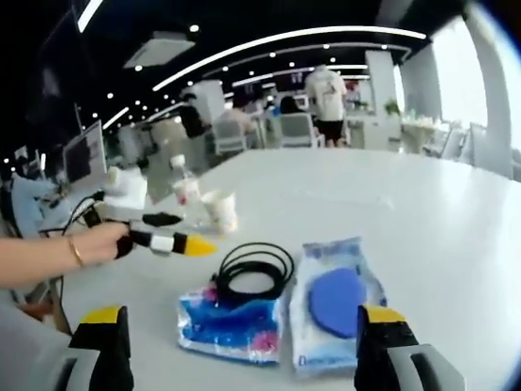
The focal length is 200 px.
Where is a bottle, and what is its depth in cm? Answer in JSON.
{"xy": [184, 182], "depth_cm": 42.7}
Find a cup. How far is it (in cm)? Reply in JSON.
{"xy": [220, 202], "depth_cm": 39.1}
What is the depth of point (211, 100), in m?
3.372
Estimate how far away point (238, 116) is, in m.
2.771
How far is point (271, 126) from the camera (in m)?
3.338
